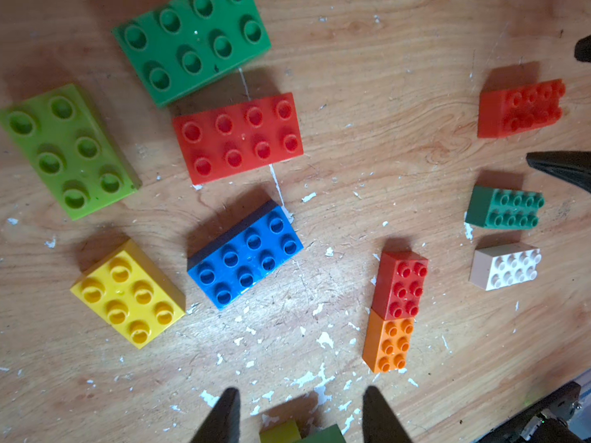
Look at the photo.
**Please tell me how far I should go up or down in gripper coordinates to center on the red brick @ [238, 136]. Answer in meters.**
0.069 meters up.

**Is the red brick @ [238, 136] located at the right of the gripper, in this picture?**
no

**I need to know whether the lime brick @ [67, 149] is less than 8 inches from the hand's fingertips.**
yes

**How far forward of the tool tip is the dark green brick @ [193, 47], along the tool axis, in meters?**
Approx. 0.091 meters.

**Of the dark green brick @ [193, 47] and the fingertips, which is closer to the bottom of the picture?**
The fingertips.

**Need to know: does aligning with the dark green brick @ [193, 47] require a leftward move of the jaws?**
yes

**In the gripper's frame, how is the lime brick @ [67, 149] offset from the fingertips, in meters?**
0.104 meters left, 0.067 meters up and 0.066 meters forward.

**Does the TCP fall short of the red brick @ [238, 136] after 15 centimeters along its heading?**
no

